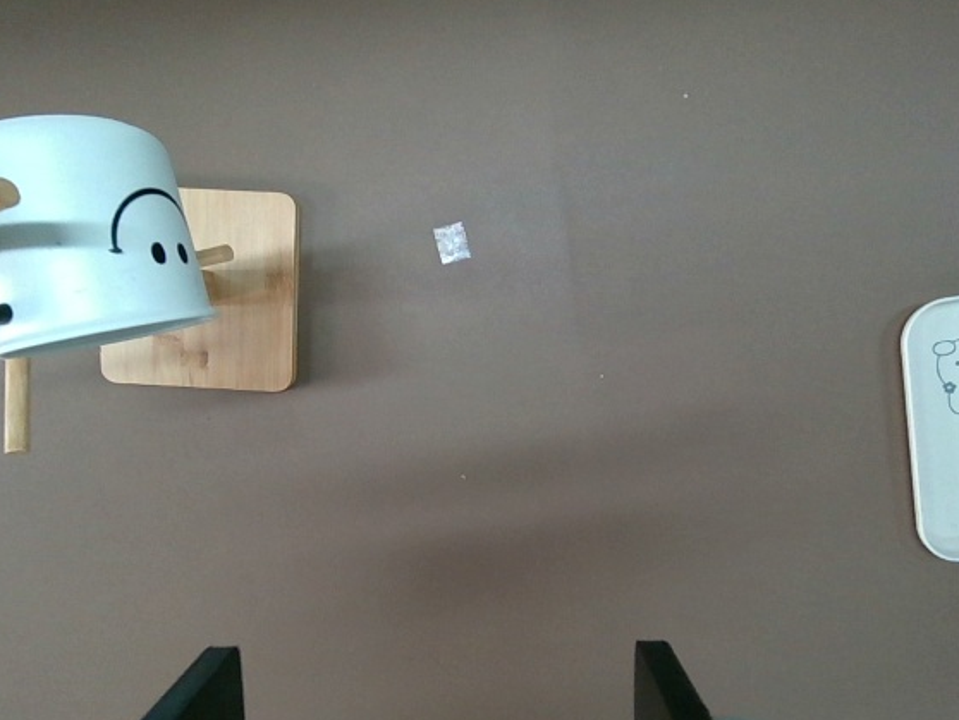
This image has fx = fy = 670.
Q: In the camera's view, shifting the gripper which way, right or left, would widen the sideways gap to the cup?
1. right
2. left
A: 1
Q: From the wrist camera's view, on which side of the gripper, right or left, could another object sit while sharing the cup's side?
1. right
2. left
A: 2
